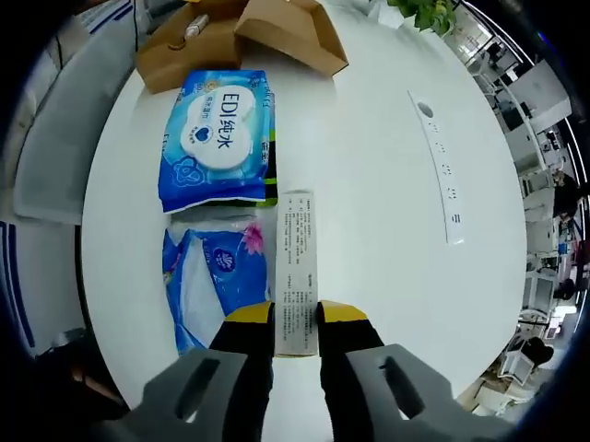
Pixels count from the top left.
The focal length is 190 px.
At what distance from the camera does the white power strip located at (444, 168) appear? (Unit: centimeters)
Approximately 25.0cm
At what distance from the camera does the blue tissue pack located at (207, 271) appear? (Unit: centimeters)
Approximately 13.1cm
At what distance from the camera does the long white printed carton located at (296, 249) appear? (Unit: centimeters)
Approximately 13.1cm
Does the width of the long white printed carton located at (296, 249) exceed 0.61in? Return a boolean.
True
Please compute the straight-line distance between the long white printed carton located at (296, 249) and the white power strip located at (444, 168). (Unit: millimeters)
Approximately 296mm
